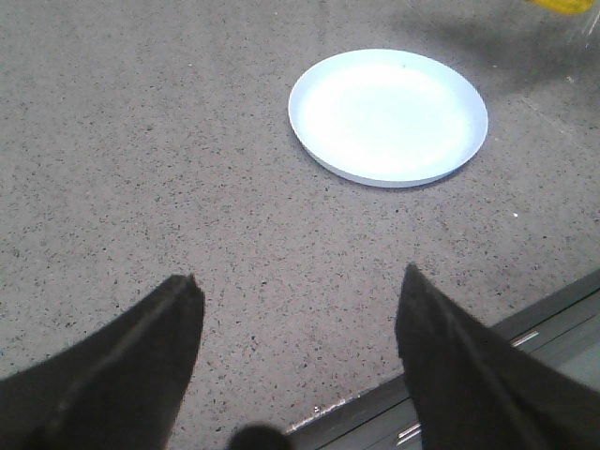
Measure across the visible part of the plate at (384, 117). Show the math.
Actual size ~ 18.0 cm
Edges: (290, 118), (487, 118)
Apparent size = 487 - 290 = 197 px
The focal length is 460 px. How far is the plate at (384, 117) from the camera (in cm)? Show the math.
Distance from the camera = focal length * actual size / apparent size = 460 * 18.0 / 197 = 42.0 cm
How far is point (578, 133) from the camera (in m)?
0.434
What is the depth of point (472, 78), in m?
0.486
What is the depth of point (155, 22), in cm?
55.0
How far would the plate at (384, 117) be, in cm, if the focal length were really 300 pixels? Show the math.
Distance from the camera = focal length * actual size / apparent size = 300 * 18.0 / 197 = 27.4 cm
